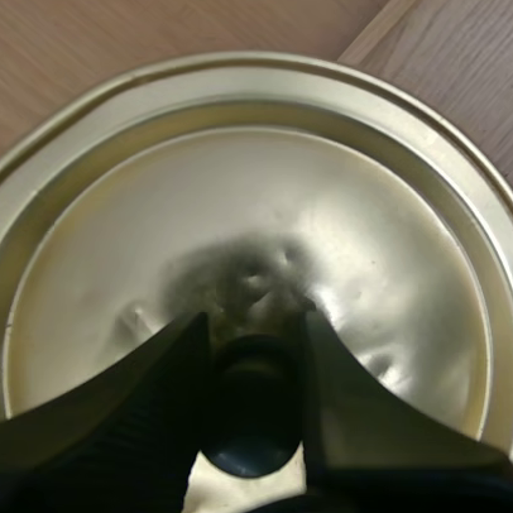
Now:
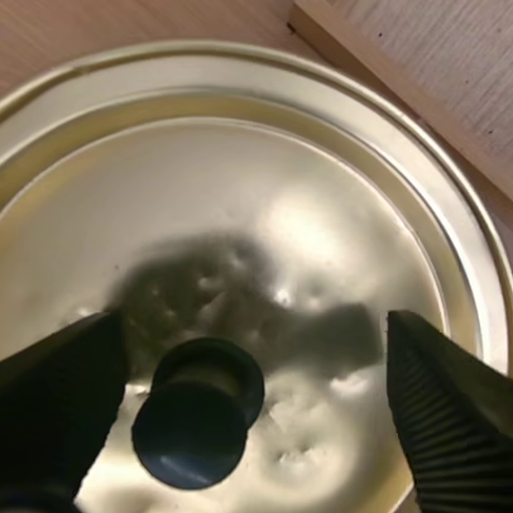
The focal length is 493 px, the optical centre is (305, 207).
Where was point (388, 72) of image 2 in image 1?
hidden
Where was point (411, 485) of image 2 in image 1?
hidden
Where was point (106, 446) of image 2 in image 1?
hidden
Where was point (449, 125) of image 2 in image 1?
hidden
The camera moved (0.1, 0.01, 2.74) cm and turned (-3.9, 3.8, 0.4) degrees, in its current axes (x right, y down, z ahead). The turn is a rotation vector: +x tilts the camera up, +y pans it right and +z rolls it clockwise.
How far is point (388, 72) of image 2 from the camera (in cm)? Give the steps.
Same point in image 1: hidden, so can't triangulate
Estimated depth ≈ 17.4 cm
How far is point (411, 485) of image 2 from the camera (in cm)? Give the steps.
Same point in image 1: hidden, so can't triangulate
Estimated depth ≈ 13.4 cm
